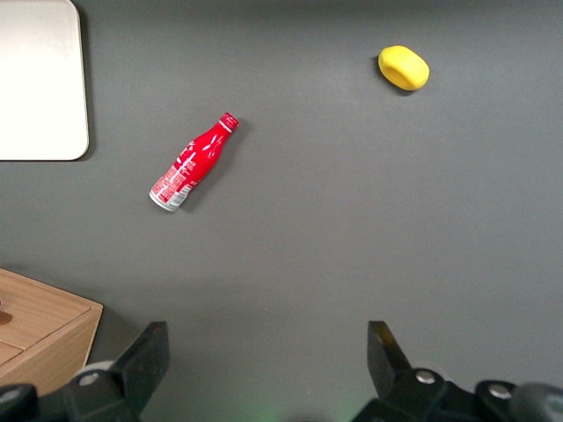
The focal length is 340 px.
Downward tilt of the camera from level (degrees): 83
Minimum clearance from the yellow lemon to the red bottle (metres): 0.24
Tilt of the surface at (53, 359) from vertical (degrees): 3
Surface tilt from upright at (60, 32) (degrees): 89
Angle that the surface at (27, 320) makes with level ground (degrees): 88
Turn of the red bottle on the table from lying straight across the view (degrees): 48
